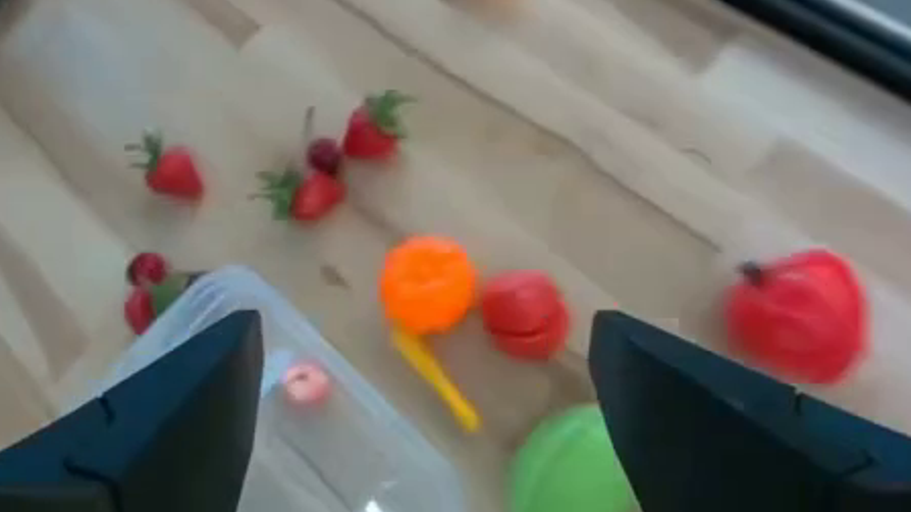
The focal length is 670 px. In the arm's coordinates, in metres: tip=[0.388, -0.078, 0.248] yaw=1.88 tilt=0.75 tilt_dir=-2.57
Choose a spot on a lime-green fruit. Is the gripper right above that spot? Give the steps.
Lime-green fruit: pixel (569, 472)
Where the gripper would land: (518, 432)
Gap right in the picture ≈ 0.023 m
Gap up in the picture ≈ -0.020 m
Picture right, in the arm's axes = (cos(yaw), sin(yaw)) = (cos(1.88), sin(1.88)) = (-0.304, 0.953)
Picture up, in the arm's axes = (-sin(yaw), cos(yaw)) = (-0.953, -0.304)
Move = gap right × picture right + gap up × picture up = 0.023 × (-0.304, 0.953) + (-0.020) × (-0.953, -0.304) = (0.012, 0.028) m
Goal = tip + move = (0.388, -0.078) + (0.012, 0.028) = (0.400, -0.050) m
Distance to move = √(0.012² + 0.028²) = 0.030 m
Lined up (within 0.02 m)? 0.030 ≥ 0.02, so no
